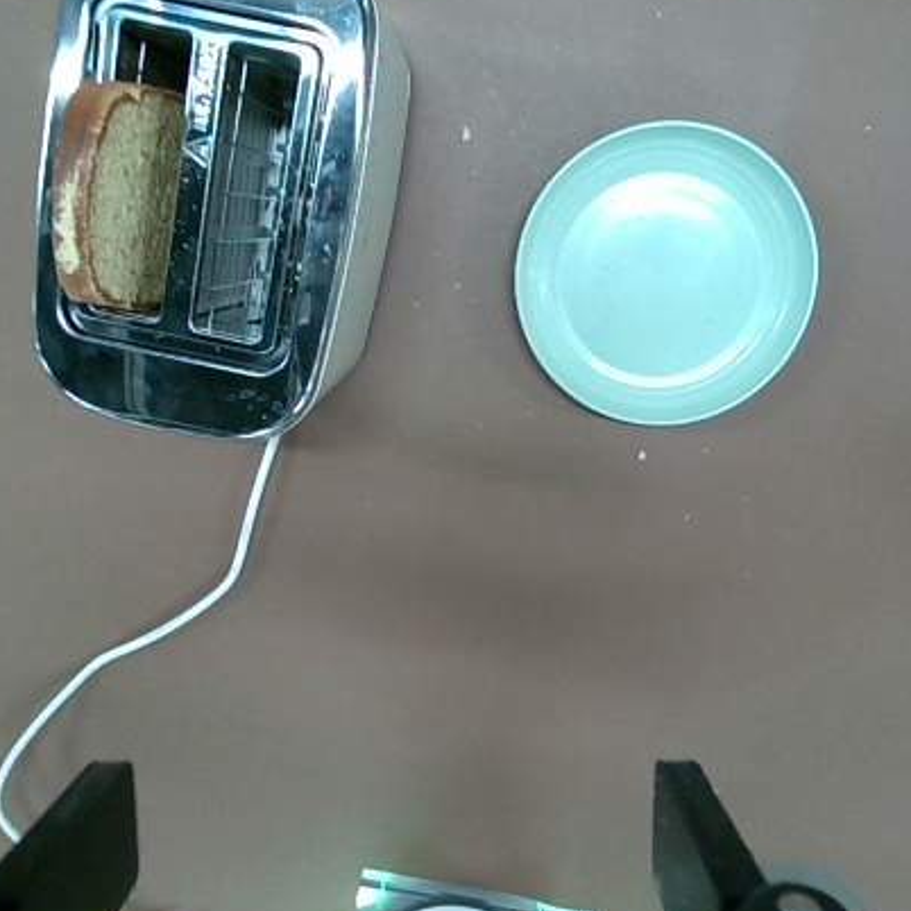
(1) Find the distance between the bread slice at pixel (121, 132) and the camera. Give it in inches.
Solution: The depth is 15.4 in.
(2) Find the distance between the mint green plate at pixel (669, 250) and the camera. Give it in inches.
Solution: The depth is 23.3 in.
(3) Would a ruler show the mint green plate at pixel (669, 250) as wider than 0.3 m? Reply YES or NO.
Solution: NO
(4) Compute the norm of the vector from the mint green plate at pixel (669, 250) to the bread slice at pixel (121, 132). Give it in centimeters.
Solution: Just about 35.6 cm.
